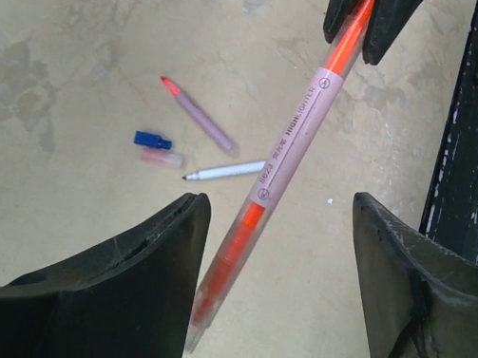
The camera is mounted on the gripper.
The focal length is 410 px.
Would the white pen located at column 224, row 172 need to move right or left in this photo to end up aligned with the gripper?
right

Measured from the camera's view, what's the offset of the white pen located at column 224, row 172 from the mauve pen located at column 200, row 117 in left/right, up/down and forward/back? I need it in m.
0.026 m to the right / 0.053 m down / 0.007 m back

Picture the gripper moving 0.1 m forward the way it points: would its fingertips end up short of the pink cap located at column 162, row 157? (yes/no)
yes

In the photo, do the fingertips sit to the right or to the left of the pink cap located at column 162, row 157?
right

